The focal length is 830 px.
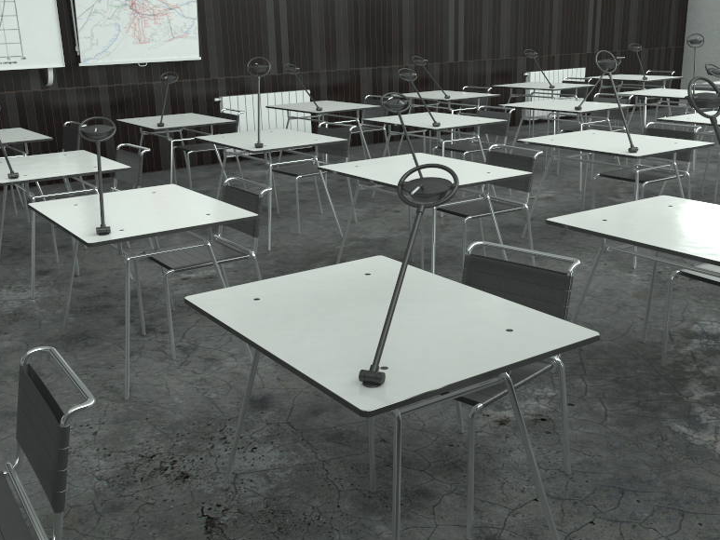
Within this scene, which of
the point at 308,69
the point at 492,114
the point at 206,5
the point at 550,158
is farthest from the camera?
the point at 308,69

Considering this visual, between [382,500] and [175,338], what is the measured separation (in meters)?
1.62

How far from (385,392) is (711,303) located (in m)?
2.93

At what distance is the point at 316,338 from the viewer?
2.01 meters

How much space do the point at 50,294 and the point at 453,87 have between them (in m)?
6.75

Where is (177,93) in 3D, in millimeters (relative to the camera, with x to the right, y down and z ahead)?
(-1819, -1758, 8115)

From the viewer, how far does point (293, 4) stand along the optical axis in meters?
8.63

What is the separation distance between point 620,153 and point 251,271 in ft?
7.16

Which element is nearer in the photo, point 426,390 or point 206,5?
point 426,390

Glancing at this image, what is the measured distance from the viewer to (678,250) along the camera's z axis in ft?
8.78

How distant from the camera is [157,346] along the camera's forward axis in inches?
147

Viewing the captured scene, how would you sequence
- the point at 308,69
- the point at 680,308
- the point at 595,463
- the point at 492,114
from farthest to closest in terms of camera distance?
the point at 308,69, the point at 492,114, the point at 680,308, the point at 595,463

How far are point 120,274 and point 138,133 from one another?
3.53m

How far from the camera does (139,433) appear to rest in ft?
9.70

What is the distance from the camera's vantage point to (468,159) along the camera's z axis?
27.6 feet

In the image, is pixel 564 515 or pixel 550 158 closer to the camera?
pixel 564 515

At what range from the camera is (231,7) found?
8.24 meters

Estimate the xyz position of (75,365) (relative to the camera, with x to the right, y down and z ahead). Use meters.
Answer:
(-1.23, 0.41, 3.54)

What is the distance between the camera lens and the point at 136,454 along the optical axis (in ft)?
9.23

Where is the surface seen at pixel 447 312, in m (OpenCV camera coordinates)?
(0.23, 0.11, 2.17)

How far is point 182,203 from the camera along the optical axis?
3.56 meters

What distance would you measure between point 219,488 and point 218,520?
0.17m

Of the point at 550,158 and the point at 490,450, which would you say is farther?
the point at 550,158
